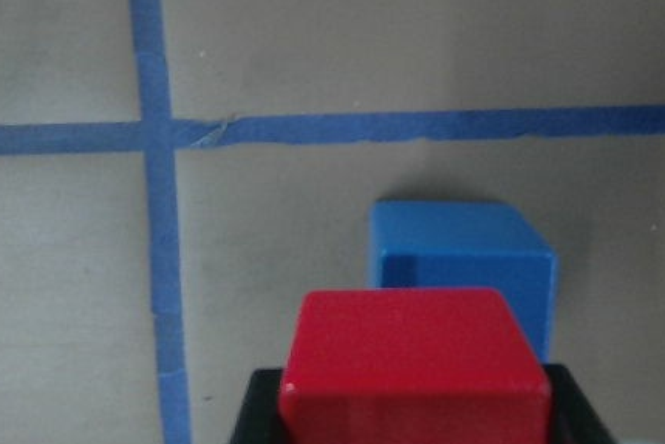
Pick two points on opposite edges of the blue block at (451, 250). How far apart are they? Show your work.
Actual size ≈ 6.1 cm
Edges: (370, 215), (554, 295)
Size in pixels = √((554 − 370)² + (295 − 215)²) = 201 px
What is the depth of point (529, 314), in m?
0.197
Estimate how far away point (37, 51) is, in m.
0.229
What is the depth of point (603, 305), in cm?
24.9
